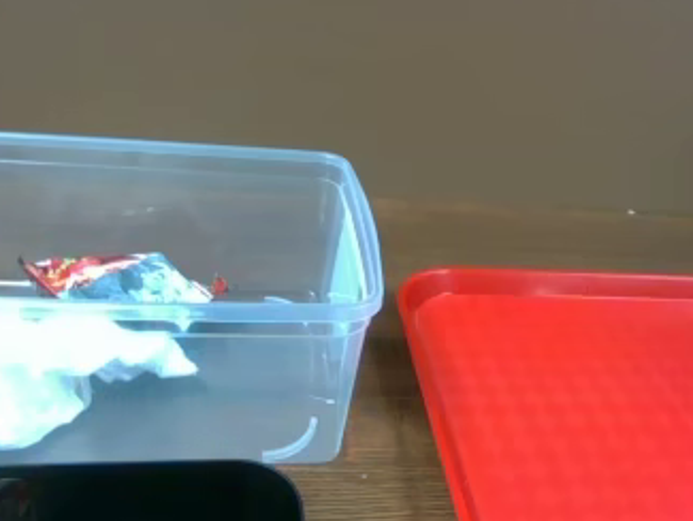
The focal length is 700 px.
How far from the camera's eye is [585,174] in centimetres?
64.1

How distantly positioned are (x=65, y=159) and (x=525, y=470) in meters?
0.315

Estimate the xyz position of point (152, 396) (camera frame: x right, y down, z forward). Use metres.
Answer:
(-0.084, 0.059, 0.305)

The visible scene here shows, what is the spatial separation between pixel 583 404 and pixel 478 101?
0.304m

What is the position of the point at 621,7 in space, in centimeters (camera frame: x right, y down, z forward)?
(23.0, -21.1, 57.0)

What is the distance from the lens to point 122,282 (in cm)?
39.1

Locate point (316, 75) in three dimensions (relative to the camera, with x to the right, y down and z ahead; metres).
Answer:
(-0.024, -0.152, 0.577)

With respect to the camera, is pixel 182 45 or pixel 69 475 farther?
pixel 182 45

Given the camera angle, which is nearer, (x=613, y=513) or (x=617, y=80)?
(x=613, y=513)

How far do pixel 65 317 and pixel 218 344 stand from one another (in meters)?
0.059

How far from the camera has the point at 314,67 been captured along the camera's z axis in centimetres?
57.4

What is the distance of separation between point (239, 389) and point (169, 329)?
1.87 inches

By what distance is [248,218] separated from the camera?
1.451 ft

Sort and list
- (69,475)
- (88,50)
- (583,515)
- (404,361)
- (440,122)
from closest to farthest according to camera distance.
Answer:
(69,475), (583,515), (404,361), (88,50), (440,122)

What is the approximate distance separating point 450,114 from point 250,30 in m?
0.182

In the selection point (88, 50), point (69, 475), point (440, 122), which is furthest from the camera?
point (440, 122)

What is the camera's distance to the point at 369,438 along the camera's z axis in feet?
1.170

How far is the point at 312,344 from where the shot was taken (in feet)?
0.950

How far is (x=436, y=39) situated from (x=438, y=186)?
0.132 meters

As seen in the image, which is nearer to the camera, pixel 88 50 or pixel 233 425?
pixel 233 425

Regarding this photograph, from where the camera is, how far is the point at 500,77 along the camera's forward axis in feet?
1.937

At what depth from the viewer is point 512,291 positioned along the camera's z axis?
1.617 feet

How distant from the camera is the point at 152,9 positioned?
1.779ft
